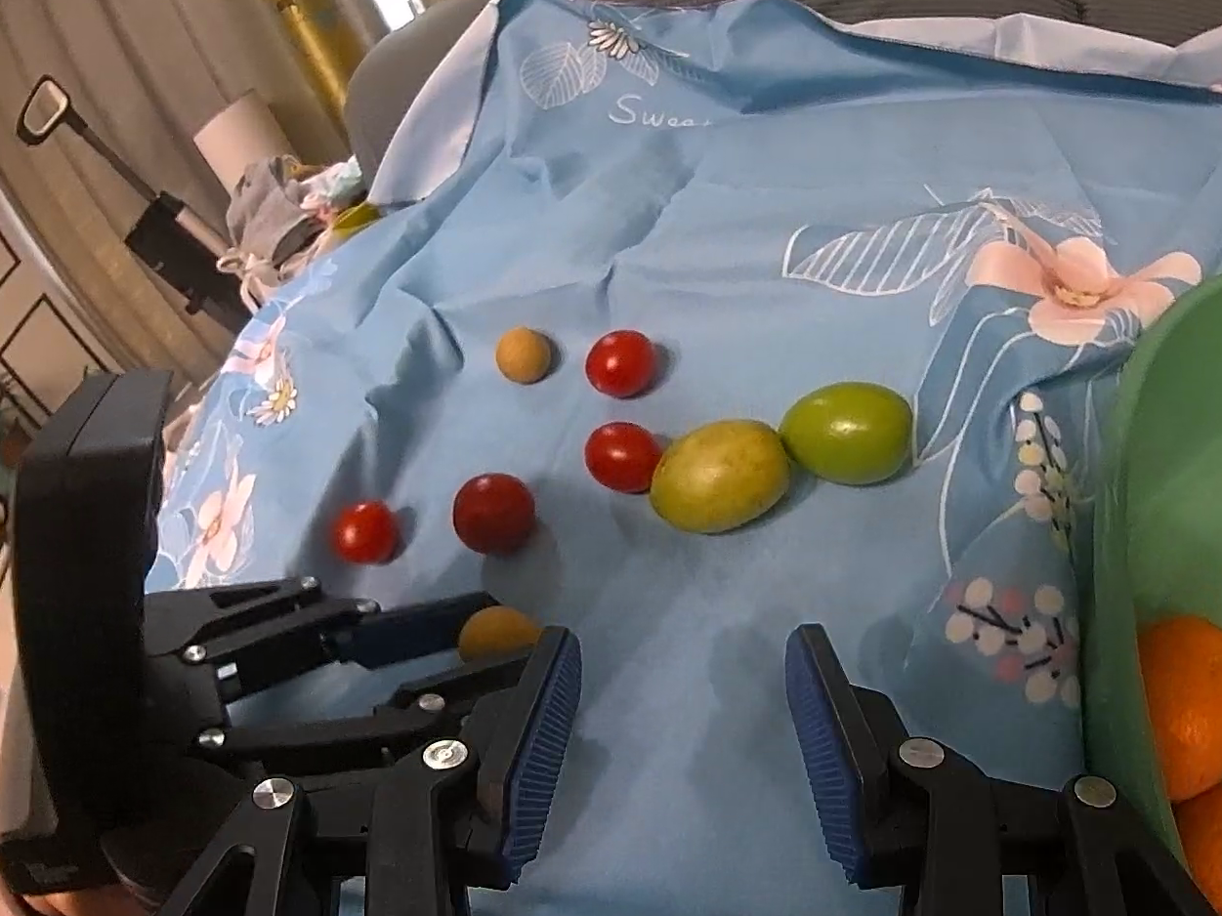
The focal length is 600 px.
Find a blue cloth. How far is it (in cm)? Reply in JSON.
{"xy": [759, 187], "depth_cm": 32.2}
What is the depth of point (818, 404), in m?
0.19
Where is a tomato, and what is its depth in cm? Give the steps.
Pixel: (618, 452)
Endpoints: (609, 487), (632, 424)
Size in the image = √((632 - 609)² + (487 - 424)²) = 67 px
Actual size ≈ 2.4 cm
Distance = focal length × actual size / size in the image = 600 × 2.4 / 67 = 21.5 cm
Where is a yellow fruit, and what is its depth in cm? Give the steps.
Pixel: (727, 470)
Endpoints: (654, 509), (783, 445)
Size in the image = √((783 - 654)² + (509 - 445)²) = 144 px
Actual size ≈ 4.5 cm
Distance = focal length × actual size / size in the image = 600 × 4.5 / 144 = 18.8 cm
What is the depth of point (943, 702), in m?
0.13
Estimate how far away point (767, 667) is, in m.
0.17
